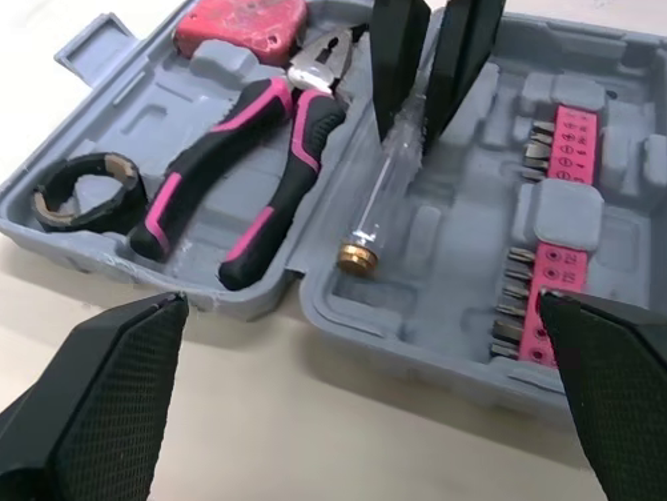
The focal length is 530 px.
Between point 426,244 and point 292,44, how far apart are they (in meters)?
0.139

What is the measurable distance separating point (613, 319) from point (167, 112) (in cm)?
22.1

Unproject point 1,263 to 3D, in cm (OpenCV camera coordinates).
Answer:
(-13.4, 0.5, 20.6)

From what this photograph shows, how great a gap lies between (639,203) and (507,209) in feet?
0.166

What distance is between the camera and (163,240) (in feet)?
0.617

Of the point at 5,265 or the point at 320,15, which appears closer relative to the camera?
the point at 5,265

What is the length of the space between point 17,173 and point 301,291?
12.8 centimetres

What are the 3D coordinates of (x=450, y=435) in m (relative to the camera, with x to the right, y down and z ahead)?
(0.036, 0.056, 0.159)

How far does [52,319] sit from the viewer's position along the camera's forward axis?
190 millimetres

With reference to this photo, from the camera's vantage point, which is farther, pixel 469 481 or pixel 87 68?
pixel 87 68

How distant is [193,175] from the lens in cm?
20.3

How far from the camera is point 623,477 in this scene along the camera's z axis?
0.074 meters

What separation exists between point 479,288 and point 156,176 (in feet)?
0.436

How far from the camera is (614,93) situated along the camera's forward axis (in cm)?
25.4

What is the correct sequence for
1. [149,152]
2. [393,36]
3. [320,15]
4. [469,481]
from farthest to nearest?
1. [320,15]
2. [149,152]
3. [393,36]
4. [469,481]

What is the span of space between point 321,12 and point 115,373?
0.881 feet

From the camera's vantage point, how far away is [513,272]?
176 mm

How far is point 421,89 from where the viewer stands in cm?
20.5

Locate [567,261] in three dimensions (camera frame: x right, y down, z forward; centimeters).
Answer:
(7.8, 0.4, 17.4)

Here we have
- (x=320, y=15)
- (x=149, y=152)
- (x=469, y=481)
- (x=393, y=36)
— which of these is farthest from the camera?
(x=320, y=15)

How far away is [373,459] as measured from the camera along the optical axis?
0.156 m

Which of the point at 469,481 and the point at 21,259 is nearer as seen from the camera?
the point at 469,481

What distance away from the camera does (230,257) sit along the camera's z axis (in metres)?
0.179
